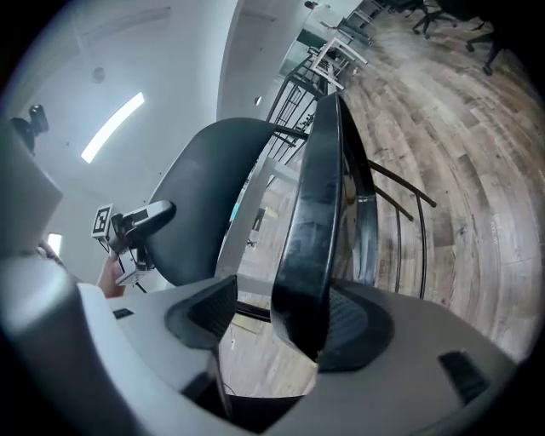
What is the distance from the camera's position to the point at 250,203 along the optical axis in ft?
1.533

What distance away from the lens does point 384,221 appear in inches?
24.86

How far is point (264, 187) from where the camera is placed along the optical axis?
51.9cm

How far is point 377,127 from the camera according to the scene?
837 millimetres

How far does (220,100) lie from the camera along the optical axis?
225.3 centimetres

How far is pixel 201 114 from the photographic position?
2.586 m

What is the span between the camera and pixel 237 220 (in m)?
0.424

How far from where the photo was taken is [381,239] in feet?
2.019
